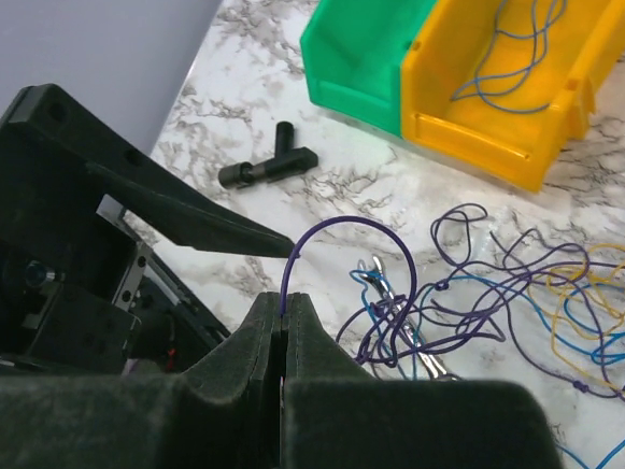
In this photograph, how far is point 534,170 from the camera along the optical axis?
0.285 metres

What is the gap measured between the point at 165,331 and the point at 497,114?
42.7 cm

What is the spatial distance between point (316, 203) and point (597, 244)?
0.248 metres

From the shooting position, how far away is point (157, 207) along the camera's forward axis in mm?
184

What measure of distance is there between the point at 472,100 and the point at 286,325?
1.054 feet

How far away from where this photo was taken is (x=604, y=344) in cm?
27.6

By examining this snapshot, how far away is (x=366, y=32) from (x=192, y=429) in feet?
1.483

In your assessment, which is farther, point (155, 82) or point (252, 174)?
point (155, 82)

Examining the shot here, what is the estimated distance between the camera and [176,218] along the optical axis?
0.622ft

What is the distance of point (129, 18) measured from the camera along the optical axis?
2.016 ft

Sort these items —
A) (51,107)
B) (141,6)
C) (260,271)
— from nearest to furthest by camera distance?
(51,107) < (260,271) < (141,6)

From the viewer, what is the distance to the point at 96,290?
0.208 metres

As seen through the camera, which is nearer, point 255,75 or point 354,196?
point 354,196

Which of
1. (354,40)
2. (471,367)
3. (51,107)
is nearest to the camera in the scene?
(51,107)

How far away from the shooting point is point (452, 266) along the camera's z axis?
346 millimetres

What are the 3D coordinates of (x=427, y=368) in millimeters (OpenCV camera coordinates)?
(93, 108, 339)

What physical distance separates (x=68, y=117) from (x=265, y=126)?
366 mm

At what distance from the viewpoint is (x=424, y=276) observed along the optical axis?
359 millimetres

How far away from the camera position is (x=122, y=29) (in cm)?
61.4

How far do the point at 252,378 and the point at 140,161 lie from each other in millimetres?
135

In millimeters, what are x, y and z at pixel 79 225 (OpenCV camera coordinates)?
(-102, -4, 182)

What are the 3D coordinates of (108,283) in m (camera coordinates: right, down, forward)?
(-0.104, 0.025, 0.212)

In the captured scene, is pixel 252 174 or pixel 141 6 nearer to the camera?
pixel 252 174
